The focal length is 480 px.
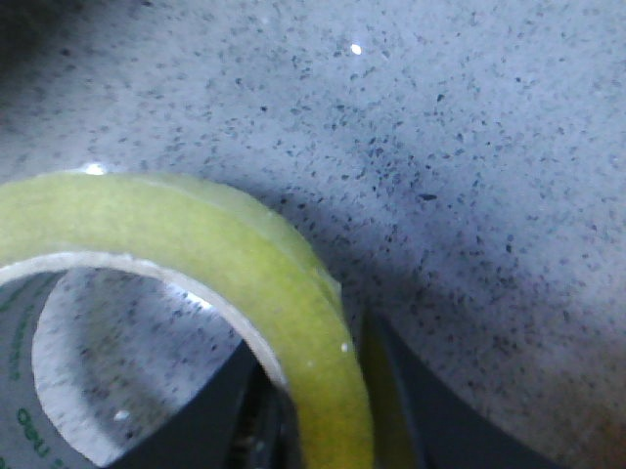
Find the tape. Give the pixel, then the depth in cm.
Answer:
(245, 283), 8.8 cm

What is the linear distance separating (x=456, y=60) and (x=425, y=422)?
0.145 meters

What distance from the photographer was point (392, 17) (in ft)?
0.590

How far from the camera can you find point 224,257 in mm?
88

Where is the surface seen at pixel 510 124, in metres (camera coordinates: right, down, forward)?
(0.074, -0.036, 0.179)

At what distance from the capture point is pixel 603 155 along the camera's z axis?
0.587ft

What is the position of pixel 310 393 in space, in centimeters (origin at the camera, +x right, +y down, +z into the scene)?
(0.0, 3.2, 9.0)

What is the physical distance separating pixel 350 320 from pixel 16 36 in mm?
162

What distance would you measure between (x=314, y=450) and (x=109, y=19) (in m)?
0.166

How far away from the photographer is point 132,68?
17.9cm

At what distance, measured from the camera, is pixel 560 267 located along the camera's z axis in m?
0.178

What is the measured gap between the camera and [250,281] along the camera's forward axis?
0.290 feet

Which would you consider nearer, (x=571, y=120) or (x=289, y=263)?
(x=289, y=263)

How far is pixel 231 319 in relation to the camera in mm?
89

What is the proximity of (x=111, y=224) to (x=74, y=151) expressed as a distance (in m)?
0.107

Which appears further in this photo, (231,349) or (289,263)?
(231,349)

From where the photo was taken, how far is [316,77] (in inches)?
7.05
